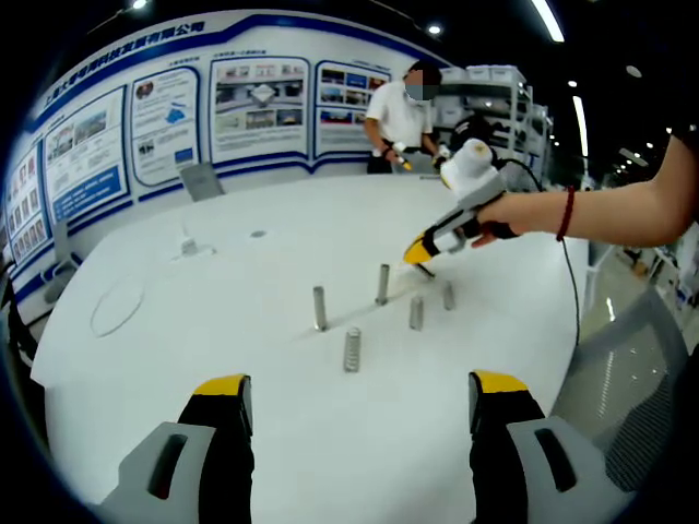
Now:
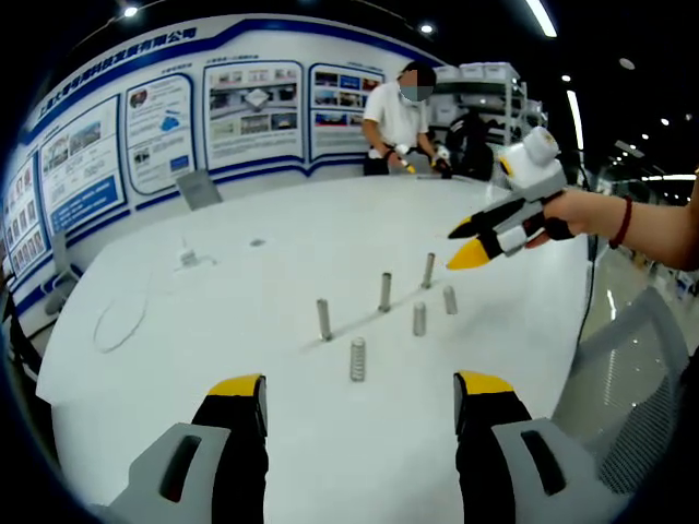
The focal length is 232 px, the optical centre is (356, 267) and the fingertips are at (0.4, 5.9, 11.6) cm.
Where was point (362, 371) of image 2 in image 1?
[357, 361]
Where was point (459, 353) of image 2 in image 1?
[457, 347]
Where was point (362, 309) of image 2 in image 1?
[359, 300]
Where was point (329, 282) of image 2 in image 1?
[326, 272]
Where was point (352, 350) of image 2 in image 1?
[347, 340]
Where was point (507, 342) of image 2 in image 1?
[505, 338]
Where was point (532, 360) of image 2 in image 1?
[530, 357]
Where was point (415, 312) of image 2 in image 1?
[412, 306]
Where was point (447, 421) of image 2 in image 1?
[449, 417]
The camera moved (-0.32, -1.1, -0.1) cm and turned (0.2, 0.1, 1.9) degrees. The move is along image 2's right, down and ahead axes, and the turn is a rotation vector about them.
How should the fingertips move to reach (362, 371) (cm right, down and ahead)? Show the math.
In image 1: (357, 361)
Lens distortion: small
Corrected for the turn = (357, 361) rotated by (-0.2, -0.1, -1.9) degrees = (360, 362)
Parallax in y = 362 - 371 = -9 px, too small to triangulate
Depth by eye ~ 22.9 cm
Right of the camera ~ 0.7 cm
Down from the camera ~ 11.0 cm
From the fingertips = (right, down, depth) - fingertips = (0.7, 11.0, 22.9) - (0.4, 5.9, 11.6) = (0.3, 5.1, 11.3) cm
Between the fingers? no
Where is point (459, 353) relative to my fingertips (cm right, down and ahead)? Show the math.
In image 1: (457, 347)
Lens distortion: too large to triangulate
Depth by eye ~ 24.5 cm
Right of the camera ~ 12.3 cm
Down from the camera ~ 10.2 cm
From the fingertips = (right, down, depth) - fingertips = (12.3, 10.2, 24.5) - (0.4, 5.9, 11.6) = (11.9, 4.3, 12.9) cm
Between the fingers? no
